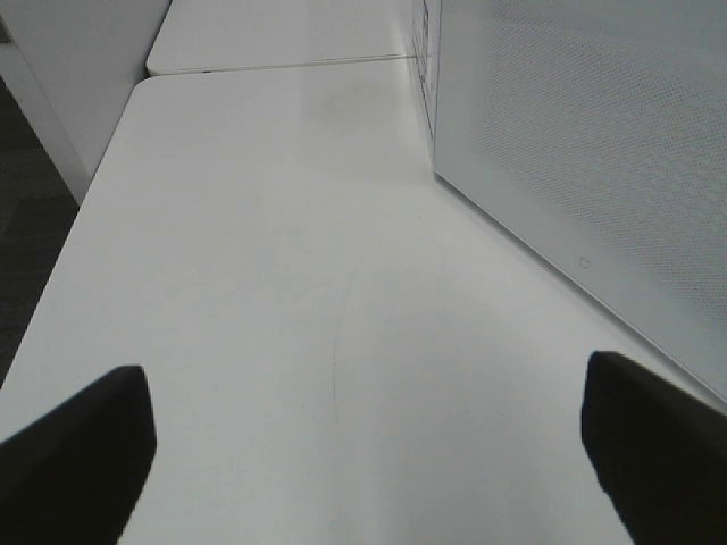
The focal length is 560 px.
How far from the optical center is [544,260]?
46.1 centimetres

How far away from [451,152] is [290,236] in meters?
0.16

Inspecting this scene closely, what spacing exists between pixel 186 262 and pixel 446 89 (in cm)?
26.4

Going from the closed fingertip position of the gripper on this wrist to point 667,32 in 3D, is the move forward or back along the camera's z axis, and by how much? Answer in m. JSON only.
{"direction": "forward", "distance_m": 0.154}

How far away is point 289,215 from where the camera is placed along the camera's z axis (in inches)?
20.39

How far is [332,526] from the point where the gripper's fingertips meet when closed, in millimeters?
255

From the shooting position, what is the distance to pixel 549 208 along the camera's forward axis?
41.7 centimetres

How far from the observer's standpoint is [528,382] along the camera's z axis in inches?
15.36

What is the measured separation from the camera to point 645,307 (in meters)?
0.38

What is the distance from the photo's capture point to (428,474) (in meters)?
0.35

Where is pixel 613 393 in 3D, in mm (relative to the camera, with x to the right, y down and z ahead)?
(48, 28, 107)

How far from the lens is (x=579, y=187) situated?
37.8cm

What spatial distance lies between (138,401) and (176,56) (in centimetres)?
69.5

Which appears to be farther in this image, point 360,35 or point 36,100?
point 360,35

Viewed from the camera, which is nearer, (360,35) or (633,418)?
(633,418)

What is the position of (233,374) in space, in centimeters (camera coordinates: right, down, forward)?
(-9.4, 9.2, 41.1)

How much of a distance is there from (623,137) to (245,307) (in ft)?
0.97

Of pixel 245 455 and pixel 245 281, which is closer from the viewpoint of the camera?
pixel 245 455

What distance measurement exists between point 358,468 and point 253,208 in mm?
264

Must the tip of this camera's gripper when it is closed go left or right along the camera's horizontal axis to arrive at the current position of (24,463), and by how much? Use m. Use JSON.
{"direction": "left", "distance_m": 0.048}

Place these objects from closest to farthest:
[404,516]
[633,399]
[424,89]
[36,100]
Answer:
[633,399] → [404,516] → [36,100] → [424,89]

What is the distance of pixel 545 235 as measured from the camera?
43.7cm

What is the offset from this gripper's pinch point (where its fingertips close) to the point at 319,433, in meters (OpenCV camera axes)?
(-0.028, 0.092, 0.255)

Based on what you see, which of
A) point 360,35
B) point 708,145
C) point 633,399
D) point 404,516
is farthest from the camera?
point 360,35

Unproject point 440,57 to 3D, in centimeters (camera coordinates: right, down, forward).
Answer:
(6.1, -14.9, 44.0)

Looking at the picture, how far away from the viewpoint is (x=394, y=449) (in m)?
0.36

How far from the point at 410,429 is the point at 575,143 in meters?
0.21
